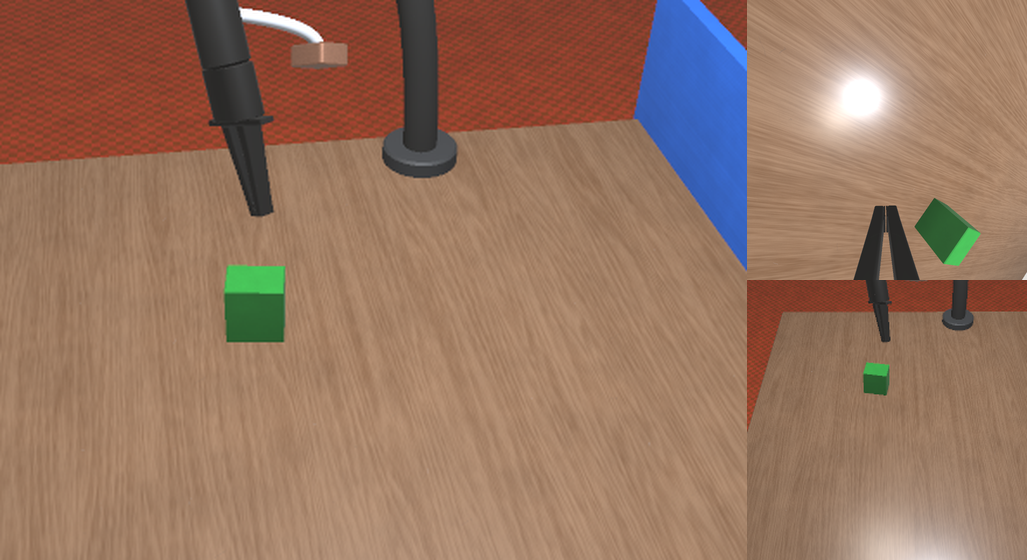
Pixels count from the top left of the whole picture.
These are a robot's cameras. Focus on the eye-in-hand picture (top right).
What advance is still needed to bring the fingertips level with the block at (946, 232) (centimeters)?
About 4.2 centimeters.

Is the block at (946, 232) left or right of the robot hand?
Right, judging by the image.

